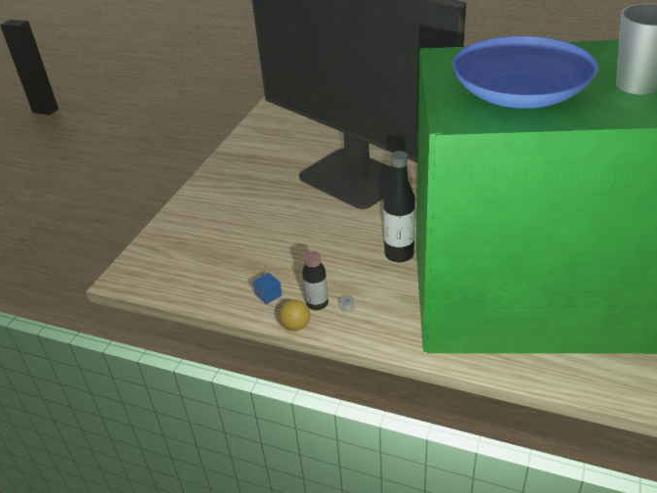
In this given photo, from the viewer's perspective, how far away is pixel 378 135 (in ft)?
4.86

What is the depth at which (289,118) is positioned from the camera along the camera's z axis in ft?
6.16

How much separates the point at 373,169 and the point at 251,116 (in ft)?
1.49

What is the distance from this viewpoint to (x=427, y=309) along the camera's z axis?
1128mm

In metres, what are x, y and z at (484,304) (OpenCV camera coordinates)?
(0.250, 0.093, 1.109)

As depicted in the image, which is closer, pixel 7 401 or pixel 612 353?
pixel 7 401

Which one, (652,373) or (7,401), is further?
(652,373)

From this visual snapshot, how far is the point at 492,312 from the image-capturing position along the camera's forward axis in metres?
1.12

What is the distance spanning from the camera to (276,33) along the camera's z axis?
5.093 feet

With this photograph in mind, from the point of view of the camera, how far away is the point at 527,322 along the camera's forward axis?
44.41 inches

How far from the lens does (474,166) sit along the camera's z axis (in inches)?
37.32

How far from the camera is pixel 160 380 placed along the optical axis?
0.82 m

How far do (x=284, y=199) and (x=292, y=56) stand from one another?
0.32m

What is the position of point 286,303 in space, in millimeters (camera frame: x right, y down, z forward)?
(-74, 102, 1229)

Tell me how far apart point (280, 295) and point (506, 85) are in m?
0.57

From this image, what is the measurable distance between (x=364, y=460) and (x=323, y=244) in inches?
28.30
